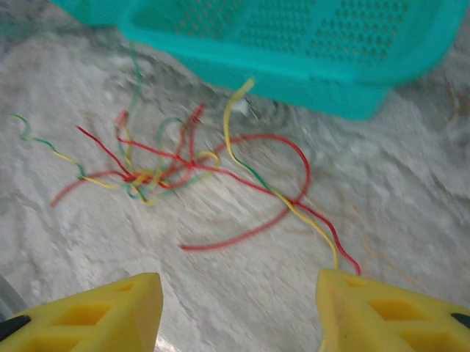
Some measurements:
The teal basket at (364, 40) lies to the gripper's right.
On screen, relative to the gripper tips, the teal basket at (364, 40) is higher.
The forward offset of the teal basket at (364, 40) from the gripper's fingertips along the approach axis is 9.7 in.
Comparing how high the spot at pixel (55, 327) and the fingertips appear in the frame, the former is lower.
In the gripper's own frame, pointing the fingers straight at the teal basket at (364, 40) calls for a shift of 5.1 in right and 2.9 in up.
